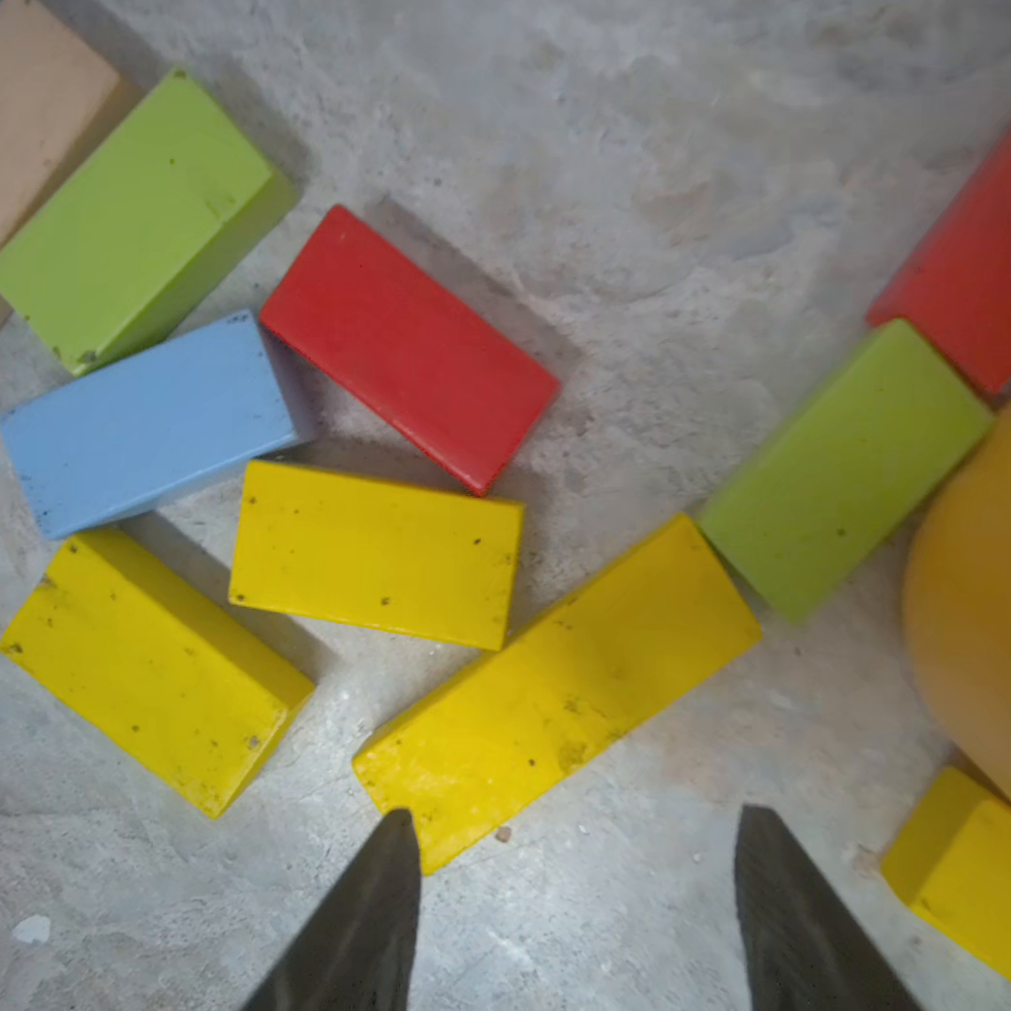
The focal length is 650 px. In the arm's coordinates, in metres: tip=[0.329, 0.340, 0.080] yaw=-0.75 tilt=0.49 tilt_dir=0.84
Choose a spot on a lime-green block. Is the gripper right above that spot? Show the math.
Lime-green block: at (174, 198)
Spot straight below the gripper: (584, 716)
Gap right in the picture ≈ -0.089 m
Gap up in the picture ≈ 0.104 m
Picture right, in the arm's axes = (cos(yaw), sin(yaw)) = (cos(-0.75), sin(-0.75)) = (0.732, -0.682)
Picture up, in the arm's axes = (-sin(yaw), cos(yaw)) = (0.682, 0.732)
Move = gap right × picture right + gap up × picture up = -0.089 × (0.732, -0.682) + 0.104 × (0.682, 0.732) = (0.006, 0.137) m
Goal = tip + move = (0.329, 0.340) + (0.006, 0.137) = (0.335, 0.477) m
Distance to move = √(0.006² + 0.137²) = 0.137 m
Lined up (within 0.02 m)? 0.137 ≥ 0.02, so no
